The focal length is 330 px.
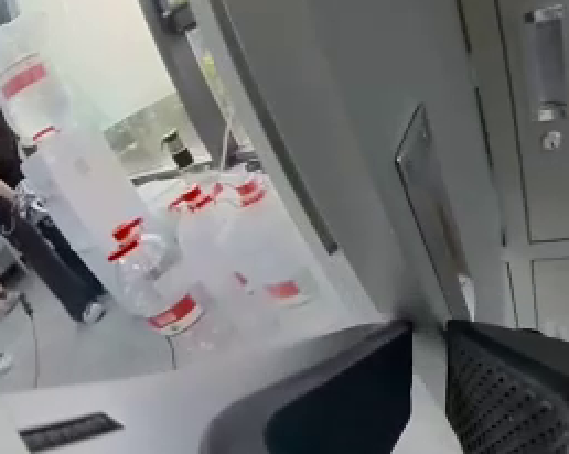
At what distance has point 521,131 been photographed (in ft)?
0.82

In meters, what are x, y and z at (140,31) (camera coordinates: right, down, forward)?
(-0.745, -0.849, 1.502)

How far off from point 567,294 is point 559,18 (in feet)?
1.23

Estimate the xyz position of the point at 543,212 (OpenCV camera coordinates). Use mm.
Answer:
(278, -5, 293)

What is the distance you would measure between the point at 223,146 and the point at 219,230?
664 mm

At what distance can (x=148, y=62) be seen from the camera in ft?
5.24

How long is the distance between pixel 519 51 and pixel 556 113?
2.86 inches

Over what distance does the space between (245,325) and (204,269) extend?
23.3cm

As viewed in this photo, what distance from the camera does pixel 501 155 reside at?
27.9cm

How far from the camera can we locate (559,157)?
245 millimetres

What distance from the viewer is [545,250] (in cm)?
32.4

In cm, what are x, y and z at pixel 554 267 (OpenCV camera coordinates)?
(33.0, 7.0, 33.4)

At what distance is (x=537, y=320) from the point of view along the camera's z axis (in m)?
0.41

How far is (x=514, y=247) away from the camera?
346 millimetres

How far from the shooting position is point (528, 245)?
1.093ft

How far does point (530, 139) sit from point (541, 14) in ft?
0.41

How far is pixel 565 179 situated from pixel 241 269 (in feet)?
3.01

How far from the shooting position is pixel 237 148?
62.74 inches
